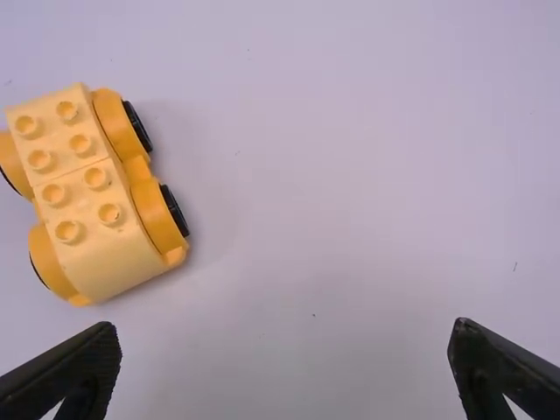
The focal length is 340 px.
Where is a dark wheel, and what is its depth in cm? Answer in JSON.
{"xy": [131, 113], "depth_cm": 15.7}
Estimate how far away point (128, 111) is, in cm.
15.7
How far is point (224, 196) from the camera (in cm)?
18.0
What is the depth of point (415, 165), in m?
0.196
